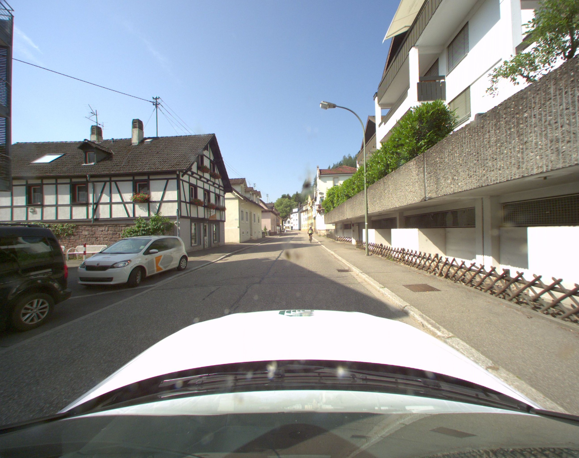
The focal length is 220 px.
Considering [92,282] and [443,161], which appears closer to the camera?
[443,161]

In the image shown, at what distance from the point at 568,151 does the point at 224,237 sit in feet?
69.9

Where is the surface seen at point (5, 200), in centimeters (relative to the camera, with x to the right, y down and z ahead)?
(-1909, -179, 1435)

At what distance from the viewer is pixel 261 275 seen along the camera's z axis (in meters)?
7.15

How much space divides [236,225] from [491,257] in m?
22.9

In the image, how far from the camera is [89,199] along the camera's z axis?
46.1 ft

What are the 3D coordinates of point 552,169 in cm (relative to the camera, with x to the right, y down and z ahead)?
(354, -79, 296)

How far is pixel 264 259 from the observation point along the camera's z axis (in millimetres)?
10845

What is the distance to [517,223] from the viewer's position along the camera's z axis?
5.21 meters

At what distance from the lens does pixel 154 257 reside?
7321 millimetres

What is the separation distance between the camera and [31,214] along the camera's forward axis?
559 inches

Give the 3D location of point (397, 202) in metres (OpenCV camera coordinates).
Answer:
(3.69, -0.91, 7.73)

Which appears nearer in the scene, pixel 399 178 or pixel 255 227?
pixel 399 178

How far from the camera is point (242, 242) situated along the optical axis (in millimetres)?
26001

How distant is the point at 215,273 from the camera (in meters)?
8.14

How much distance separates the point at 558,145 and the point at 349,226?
20404 mm

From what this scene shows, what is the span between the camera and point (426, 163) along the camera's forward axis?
5.81 m

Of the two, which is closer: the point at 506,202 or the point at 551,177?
the point at 551,177

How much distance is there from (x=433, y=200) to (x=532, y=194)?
1.92m

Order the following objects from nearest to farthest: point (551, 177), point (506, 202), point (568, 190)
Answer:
1. point (551, 177)
2. point (568, 190)
3. point (506, 202)

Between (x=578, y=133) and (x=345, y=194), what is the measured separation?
530 inches

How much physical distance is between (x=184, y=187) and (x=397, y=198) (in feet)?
42.4

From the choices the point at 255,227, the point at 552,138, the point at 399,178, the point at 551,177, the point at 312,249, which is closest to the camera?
the point at 552,138
